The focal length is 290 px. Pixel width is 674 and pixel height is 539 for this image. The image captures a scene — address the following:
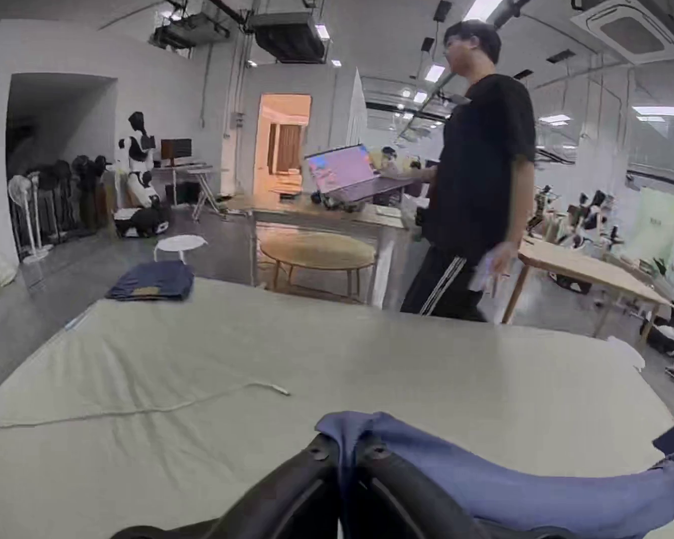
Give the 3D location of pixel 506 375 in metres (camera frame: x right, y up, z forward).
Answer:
(0.460, -0.273, 0.648)

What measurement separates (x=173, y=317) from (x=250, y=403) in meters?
0.370

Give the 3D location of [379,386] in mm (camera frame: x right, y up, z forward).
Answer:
(92, -253, 580)

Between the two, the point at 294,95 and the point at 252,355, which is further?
the point at 294,95

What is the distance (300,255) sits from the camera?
66.12 inches

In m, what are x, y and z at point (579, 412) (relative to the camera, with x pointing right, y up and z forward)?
(0.646, -0.353, 0.510)

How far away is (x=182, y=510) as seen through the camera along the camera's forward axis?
26.6cm

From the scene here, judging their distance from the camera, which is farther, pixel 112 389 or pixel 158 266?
pixel 158 266

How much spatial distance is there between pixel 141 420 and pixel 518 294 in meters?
1.763

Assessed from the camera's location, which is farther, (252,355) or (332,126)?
(332,126)

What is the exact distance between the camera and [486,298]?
141.3 centimetres

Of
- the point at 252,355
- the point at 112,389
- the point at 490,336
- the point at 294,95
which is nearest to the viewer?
the point at 112,389

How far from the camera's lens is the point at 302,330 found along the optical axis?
29.05 inches

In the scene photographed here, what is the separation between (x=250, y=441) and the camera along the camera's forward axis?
408mm

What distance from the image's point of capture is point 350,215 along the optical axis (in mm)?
1485

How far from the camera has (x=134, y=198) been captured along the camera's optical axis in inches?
124.28

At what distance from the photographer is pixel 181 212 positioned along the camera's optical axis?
4473 mm

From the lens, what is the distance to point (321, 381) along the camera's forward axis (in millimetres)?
571

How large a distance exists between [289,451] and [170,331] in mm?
442

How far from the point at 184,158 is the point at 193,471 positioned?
584.7cm

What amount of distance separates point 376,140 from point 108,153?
642.6cm

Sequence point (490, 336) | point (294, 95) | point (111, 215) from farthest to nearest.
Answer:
1. point (294, 95)
2. point (111, 215)
3. point (490, 336)

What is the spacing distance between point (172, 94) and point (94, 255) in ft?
11.875
